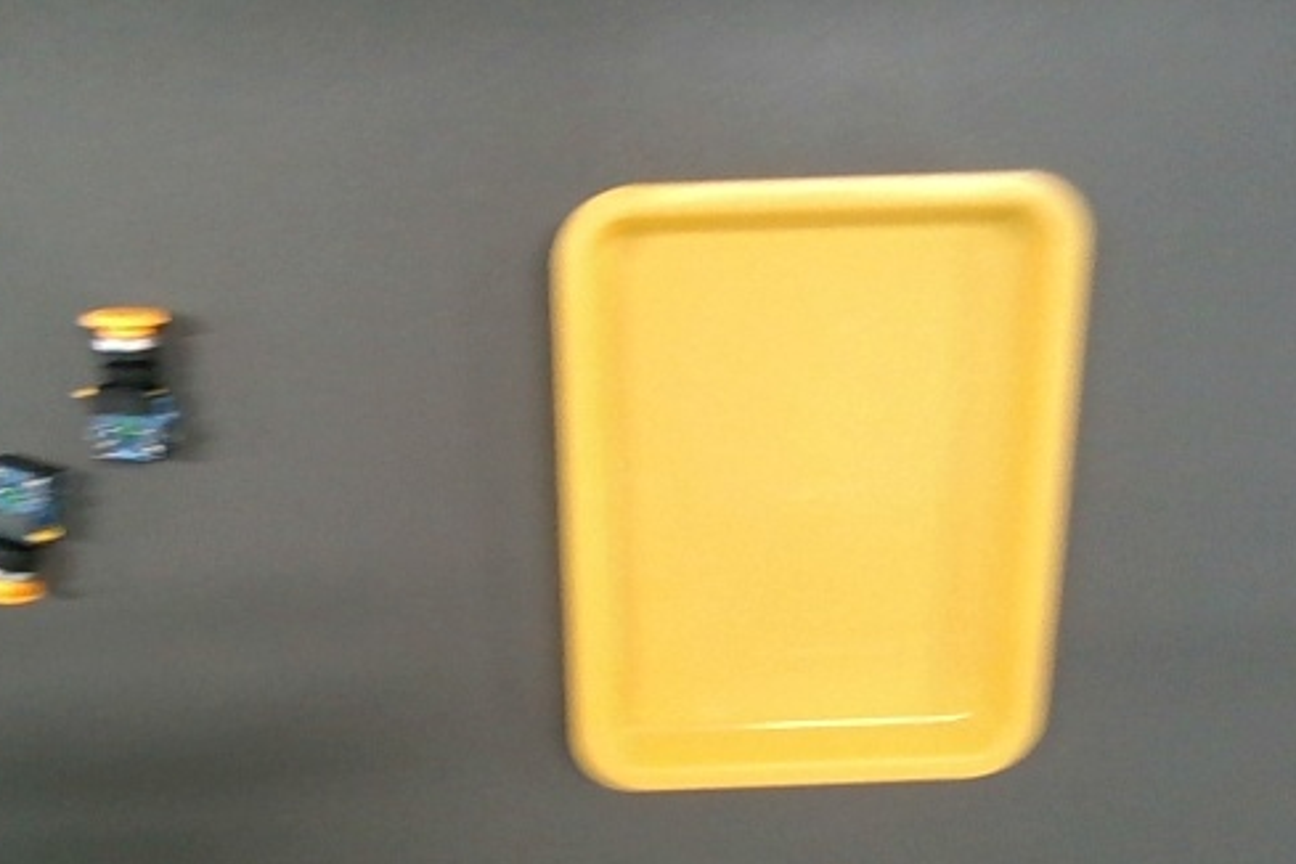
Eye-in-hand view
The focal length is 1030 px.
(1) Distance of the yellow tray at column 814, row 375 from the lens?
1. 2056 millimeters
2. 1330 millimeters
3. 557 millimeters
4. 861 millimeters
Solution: 3
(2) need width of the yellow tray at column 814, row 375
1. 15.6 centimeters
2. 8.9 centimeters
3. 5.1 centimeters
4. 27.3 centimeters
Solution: 4
